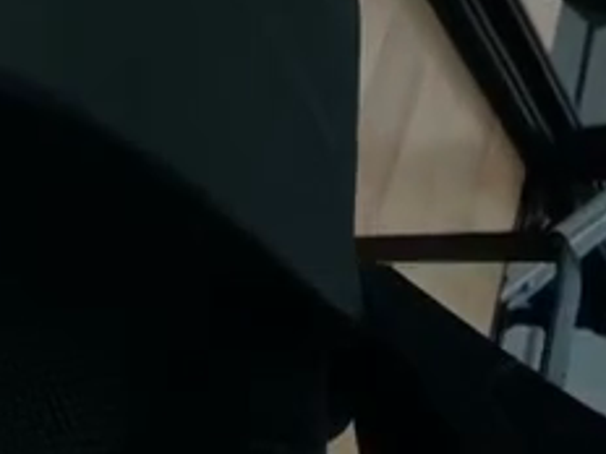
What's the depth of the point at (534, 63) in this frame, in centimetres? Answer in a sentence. Along the camera's viewing axis, the point at (534, 63) is 62.0 cm out.
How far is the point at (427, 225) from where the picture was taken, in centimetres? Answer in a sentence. Looking through the camera, the point at (427, 225) is about 51.8 cm away.
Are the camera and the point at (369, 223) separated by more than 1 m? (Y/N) N.
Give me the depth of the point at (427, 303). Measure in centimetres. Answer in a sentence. Looking through the camera, the point at (427, 303) is about 9.2 cm away.
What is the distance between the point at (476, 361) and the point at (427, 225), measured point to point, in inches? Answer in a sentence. The point at (476, 361) and the point at (427, 225) are 17.5 in apart.
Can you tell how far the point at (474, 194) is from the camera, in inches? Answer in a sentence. The range from the camera to the point at (474, 194) is 22.6 in.
